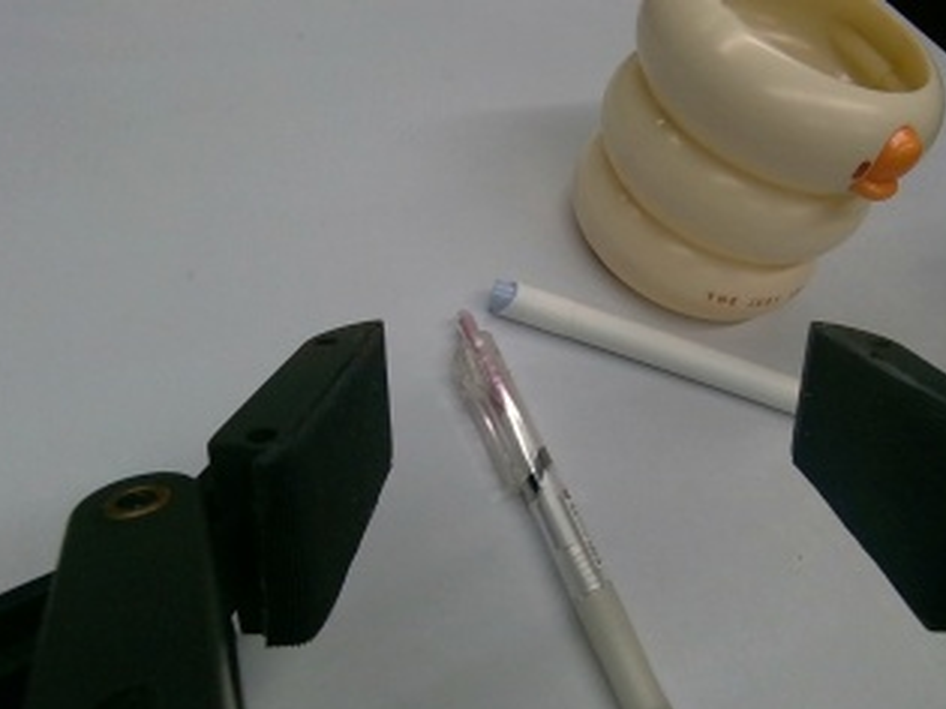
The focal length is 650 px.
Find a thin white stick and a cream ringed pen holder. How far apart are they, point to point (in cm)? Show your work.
Thin white stick: pixel (524, 304), depth ~ 21.7 cm
Cream ringed pen holder: pixel (776, 100), depth ~ 17.5 cm
Gap in the image plane ~ 8.7 cm
Depth gap = 21.7 - 17.5 = 4.2 cm
Straight-line distance = sqrt(gap in the image plane**2 + depth gap**2) = sqrt(8.7**2 + 4.2**2) = 9.7 cm
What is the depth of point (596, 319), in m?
0.22
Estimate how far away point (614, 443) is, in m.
0.21
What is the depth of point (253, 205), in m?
0.22
